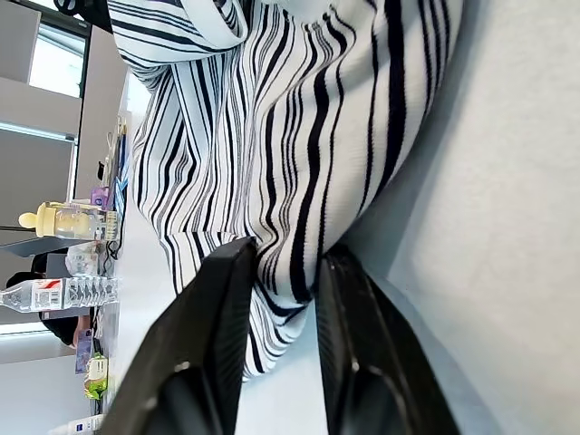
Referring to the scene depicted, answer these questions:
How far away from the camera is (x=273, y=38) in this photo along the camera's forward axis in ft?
0.454

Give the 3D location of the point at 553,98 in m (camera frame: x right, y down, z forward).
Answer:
(0.062, -0.032, 0.065)

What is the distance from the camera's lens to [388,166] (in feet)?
0.251

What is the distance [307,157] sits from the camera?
89 millimetres

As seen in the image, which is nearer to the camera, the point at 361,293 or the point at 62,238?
the point at 361,293

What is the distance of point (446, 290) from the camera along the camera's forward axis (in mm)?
76

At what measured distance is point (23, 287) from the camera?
590 millimetres

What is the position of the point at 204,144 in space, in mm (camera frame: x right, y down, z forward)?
(-67, -68, 208)

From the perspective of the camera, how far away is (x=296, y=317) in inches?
3.74

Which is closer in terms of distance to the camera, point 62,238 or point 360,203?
point 360,203

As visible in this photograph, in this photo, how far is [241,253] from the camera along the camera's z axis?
0.261 ft

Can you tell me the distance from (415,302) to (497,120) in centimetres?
5.3

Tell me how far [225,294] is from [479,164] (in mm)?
73

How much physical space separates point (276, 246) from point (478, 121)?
6.6 cm

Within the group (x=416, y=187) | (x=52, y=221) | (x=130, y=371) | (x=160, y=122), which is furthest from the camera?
(x=52, y=221)

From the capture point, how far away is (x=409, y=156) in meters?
0.080

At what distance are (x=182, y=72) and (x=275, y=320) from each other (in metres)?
0.204

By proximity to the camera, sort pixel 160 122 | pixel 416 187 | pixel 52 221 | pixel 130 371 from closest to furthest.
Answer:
pixel 130 371, pixel 416 187, pixel 160 122, pixel 52 221

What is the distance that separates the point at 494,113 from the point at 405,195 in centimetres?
3.0

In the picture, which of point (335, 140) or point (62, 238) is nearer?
point (335, 140)

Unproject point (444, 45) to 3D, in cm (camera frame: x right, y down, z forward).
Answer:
(3.9, -4.8, 7.1)

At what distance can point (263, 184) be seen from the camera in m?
0.111

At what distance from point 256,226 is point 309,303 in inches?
1.45
